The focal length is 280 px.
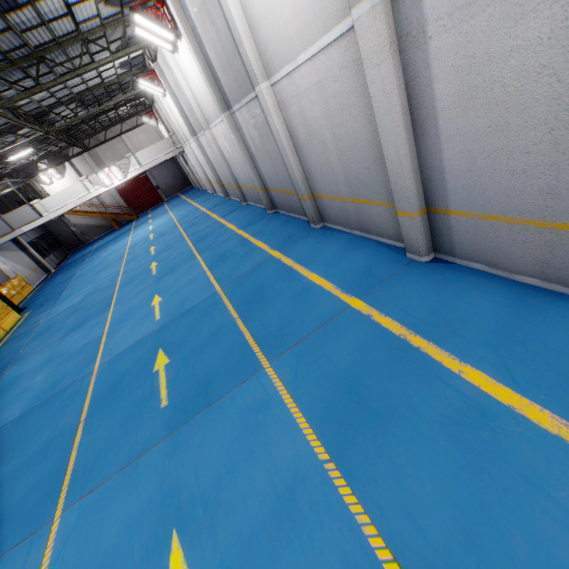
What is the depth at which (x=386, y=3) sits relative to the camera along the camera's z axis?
11.9 ft

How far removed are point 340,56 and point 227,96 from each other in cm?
646

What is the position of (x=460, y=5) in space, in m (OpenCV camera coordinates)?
(1.89, -3.00, 3.07)

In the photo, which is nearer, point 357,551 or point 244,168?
point 357,551

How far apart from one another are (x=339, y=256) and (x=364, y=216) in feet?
3.69

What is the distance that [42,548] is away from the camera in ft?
13.3

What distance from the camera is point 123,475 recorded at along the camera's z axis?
4.51 meters

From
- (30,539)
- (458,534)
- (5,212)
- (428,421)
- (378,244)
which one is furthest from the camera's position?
(5,212)

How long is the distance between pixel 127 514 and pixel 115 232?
32902 millimetres

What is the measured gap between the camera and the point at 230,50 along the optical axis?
7.84m

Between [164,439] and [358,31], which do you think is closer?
[358,31]

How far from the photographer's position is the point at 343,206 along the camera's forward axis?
744cm

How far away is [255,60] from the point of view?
6801 mm

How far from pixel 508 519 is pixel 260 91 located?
347 inches

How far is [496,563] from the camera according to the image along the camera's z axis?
7.48 ft

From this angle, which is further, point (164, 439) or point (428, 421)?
point (164, 439)

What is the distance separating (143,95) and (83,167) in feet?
39.2

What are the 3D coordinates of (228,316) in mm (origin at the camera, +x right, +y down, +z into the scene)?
(-1404, 785, 7074)

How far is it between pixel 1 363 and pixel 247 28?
582 inches

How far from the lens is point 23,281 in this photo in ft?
73.8

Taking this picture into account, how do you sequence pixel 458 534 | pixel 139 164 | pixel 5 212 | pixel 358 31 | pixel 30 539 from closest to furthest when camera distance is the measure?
pixel 458 534
pixel 358 31
pixel 30 539
pixel 139 164
pixel 5 212

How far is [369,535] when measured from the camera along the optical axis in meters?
2.73

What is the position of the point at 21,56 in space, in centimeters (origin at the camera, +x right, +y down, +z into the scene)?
(-1053, -914, 1140)
